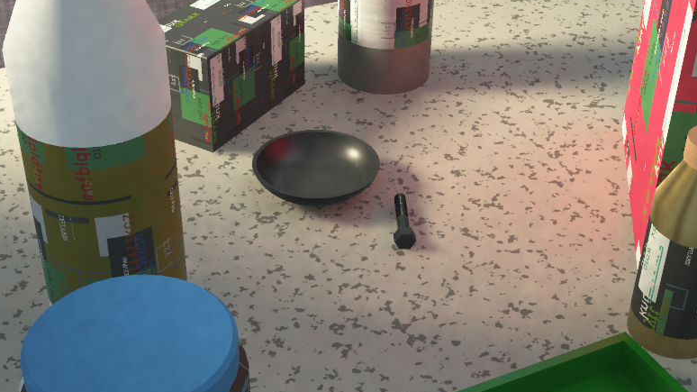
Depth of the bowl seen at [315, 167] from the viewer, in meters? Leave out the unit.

0.761

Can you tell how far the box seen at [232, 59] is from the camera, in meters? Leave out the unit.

0.767

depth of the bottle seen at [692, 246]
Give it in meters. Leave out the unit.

0.565

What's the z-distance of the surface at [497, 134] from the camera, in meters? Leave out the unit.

0.810

